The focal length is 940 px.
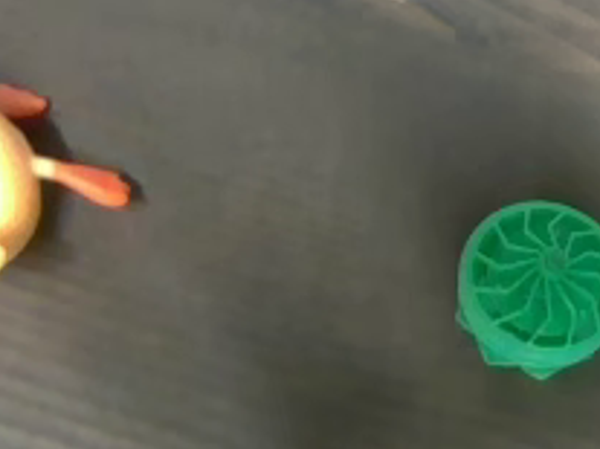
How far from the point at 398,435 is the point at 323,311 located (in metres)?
0.045

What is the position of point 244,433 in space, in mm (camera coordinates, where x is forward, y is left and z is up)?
(284, 15, -61)

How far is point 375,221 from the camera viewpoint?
1.017ft

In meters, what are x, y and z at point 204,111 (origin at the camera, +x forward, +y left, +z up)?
(0.328, 0.028, 0.036)

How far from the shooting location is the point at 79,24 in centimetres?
34.3

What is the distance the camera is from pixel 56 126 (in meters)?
0.328

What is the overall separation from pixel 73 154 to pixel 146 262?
0.043 m

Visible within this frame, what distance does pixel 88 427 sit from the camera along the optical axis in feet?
0.945

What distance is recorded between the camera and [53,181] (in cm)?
31.9

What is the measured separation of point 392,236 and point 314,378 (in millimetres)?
53

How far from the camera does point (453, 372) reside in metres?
0.288

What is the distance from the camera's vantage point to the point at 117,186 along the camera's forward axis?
305 millimetres

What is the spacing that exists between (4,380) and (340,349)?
0.094 meters

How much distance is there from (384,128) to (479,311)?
0.267 ft

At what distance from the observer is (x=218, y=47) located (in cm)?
33.8

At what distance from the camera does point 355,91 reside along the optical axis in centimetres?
33.0

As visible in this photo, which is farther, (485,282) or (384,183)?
(384,183)

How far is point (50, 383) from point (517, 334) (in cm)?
13.4

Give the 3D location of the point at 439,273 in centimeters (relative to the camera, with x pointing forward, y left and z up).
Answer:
(30.2, -4.4, -1.5)
